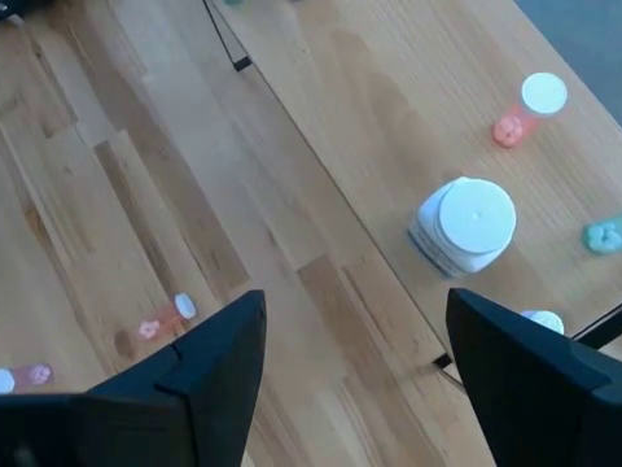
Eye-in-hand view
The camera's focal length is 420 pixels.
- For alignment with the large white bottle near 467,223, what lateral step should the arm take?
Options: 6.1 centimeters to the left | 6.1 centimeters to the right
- 6.1 centimeters to the right
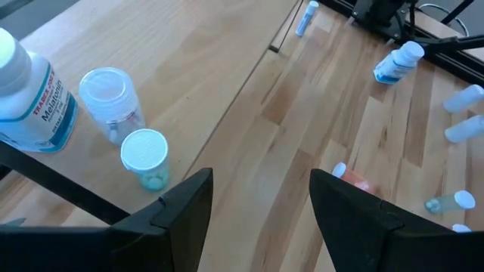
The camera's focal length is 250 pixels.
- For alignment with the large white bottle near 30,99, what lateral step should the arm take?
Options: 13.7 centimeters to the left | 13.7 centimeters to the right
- 13.7 centimeters to the left
